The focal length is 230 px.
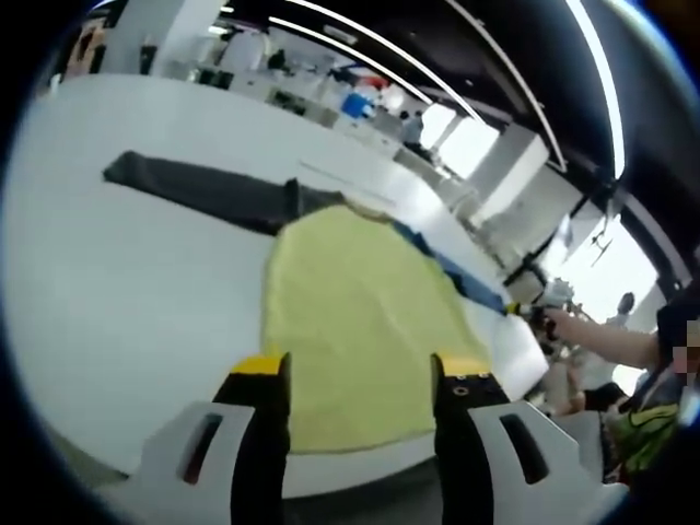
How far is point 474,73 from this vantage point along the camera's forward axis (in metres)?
2.86

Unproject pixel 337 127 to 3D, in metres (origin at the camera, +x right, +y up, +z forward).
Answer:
(-0.224, 1.309, 2.102)

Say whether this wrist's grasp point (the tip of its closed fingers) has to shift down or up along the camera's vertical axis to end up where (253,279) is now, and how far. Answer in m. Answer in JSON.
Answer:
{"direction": "up", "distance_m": 0.027}

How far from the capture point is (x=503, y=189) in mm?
3576

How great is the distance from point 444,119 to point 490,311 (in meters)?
6.12

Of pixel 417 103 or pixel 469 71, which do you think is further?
pixel 417 103

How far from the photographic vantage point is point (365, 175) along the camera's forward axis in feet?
2.24

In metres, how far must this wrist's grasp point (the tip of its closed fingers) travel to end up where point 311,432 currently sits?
0.10

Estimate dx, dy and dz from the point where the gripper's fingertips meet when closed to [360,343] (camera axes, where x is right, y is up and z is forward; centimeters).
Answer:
(0.4, -4.3, 11.1)

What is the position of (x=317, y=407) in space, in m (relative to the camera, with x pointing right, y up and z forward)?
(-0.035, -0.126, 0.162)

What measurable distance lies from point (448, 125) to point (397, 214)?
19.341 feet

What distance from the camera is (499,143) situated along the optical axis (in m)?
3.60

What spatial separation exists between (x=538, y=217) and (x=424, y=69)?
390.2cm

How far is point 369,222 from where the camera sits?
0.44 m

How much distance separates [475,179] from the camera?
4014mm

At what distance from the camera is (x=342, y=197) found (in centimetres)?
45.3

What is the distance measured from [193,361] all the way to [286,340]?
0.09 m

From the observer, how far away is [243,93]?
1.60 meters

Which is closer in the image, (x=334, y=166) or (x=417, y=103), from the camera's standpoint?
(x=334, y=166)

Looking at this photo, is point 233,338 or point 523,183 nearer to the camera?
point 233,338

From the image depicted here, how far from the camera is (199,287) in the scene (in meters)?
0.18

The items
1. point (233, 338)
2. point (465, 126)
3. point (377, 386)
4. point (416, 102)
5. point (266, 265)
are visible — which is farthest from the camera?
point (416, 102)

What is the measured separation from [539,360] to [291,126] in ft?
3.61

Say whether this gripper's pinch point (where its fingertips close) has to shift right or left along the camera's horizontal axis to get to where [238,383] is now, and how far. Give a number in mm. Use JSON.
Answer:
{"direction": "left", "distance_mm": 44}

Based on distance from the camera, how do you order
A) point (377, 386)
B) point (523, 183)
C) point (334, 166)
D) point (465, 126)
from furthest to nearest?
point (465, 126), point (523, 183), point (334, 166), point (377, 386)

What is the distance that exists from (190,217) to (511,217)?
16.462 feet

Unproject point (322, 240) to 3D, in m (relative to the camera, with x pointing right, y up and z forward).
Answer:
(-0.053, 0.023, 0.324)
